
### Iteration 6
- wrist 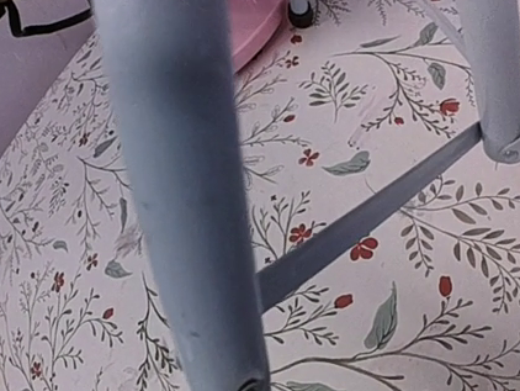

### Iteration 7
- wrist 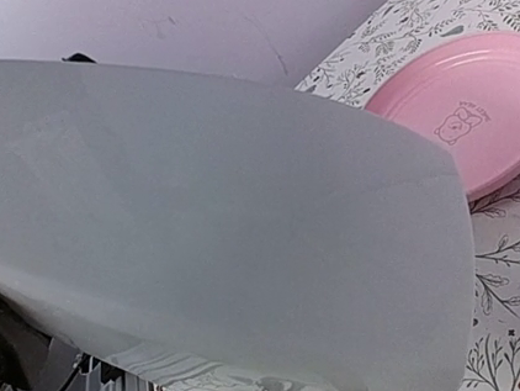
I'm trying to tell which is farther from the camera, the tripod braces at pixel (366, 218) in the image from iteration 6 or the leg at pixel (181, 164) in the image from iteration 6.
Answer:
The tripod braces.
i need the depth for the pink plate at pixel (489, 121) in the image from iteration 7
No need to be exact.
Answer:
Roughly 12 in.
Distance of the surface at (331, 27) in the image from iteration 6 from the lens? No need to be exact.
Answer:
Roughly 12 in.
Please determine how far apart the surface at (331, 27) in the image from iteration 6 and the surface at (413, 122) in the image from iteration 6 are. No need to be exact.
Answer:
Roughly 5 in.
